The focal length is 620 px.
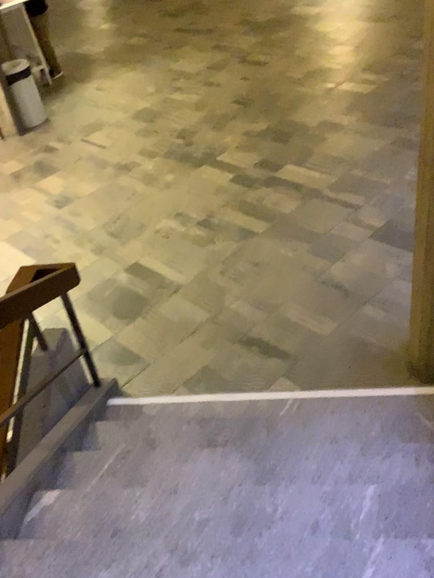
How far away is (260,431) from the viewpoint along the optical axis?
10.3 ft

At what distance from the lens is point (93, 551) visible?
227 cm

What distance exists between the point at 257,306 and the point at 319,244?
869 millimetres

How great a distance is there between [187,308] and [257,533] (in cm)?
241

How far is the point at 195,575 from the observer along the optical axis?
2070 millimetres

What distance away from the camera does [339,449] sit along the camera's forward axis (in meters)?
2.89

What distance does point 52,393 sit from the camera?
3540mm

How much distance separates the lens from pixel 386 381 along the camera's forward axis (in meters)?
3.67

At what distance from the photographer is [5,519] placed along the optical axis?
2.46 meters

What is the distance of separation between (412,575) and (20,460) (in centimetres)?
179

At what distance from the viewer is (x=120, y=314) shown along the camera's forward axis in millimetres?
4545

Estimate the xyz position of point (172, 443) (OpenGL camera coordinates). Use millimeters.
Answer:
(-223, -775, -3111)

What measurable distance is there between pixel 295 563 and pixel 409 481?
72 cm

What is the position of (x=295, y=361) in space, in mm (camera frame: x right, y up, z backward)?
(493, -457, -3912)

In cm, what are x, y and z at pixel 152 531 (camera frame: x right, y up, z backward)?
(-25, -92, -236)

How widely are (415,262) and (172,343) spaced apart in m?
1.79

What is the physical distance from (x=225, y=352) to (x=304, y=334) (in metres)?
0.53

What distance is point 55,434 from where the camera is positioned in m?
3.14
